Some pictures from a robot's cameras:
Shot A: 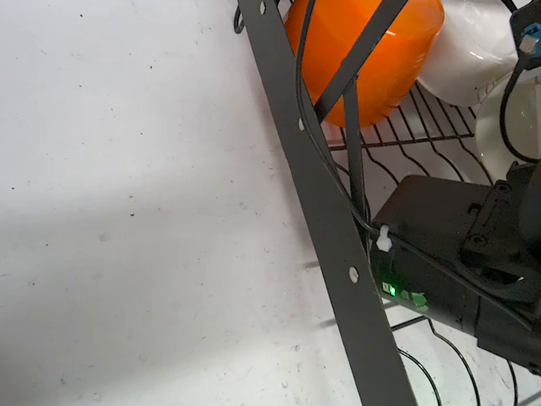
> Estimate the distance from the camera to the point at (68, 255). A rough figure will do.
about 23 centimetres
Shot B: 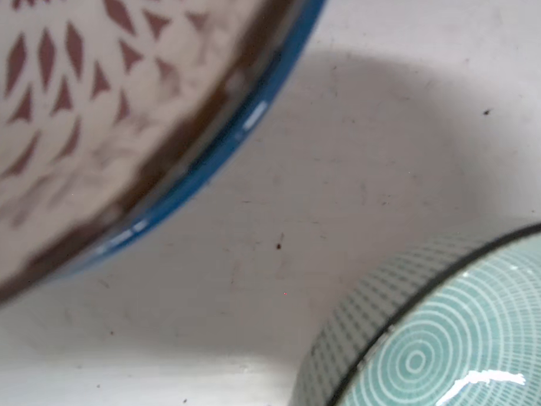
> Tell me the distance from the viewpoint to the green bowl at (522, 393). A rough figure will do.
about 12 centimetres
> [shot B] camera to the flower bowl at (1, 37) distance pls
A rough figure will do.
about 7 centimetres
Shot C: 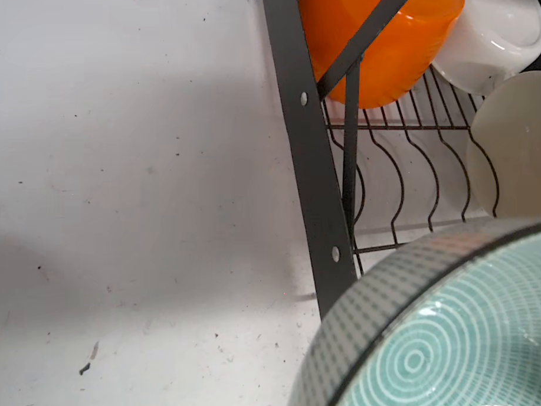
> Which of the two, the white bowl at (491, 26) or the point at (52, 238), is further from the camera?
the white bowl at (491, 26)
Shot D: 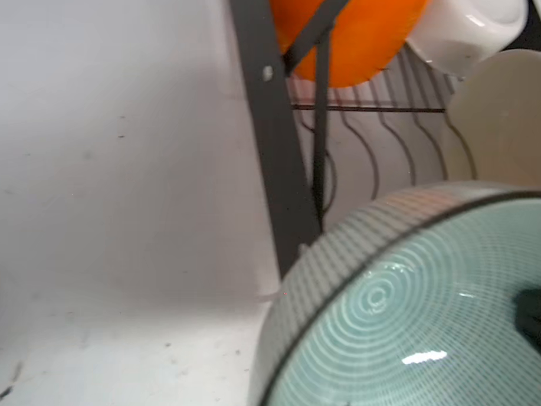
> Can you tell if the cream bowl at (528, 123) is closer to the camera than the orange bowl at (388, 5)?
no
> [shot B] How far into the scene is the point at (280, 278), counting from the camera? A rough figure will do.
about 13 centimetres
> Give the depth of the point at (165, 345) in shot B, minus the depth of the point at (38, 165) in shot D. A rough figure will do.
-9 centimetres
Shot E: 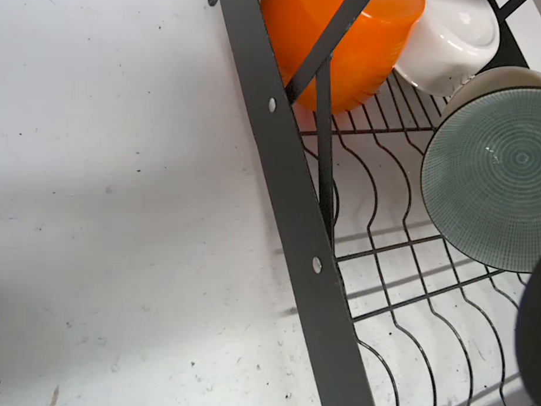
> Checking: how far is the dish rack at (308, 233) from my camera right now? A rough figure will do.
about 22 centimetres
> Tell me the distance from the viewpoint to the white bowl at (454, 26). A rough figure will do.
about 33 centimetres
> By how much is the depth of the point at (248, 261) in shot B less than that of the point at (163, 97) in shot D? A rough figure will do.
13 centimetres
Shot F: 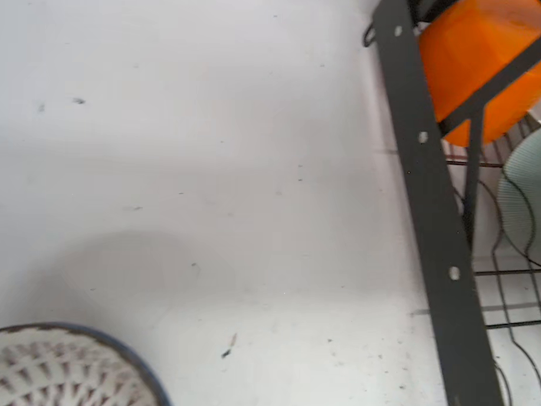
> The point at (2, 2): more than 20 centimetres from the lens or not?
yes
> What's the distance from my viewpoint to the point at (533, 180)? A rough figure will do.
about 33 centimetres
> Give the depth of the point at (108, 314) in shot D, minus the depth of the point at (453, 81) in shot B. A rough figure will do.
8 centimetres
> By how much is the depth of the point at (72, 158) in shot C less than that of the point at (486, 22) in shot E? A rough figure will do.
9 centimetres
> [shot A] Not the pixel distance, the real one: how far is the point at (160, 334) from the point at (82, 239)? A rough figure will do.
about 7 centimetres
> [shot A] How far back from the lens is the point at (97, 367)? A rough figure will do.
about 22 centimetres
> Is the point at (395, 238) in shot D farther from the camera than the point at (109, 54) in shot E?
no
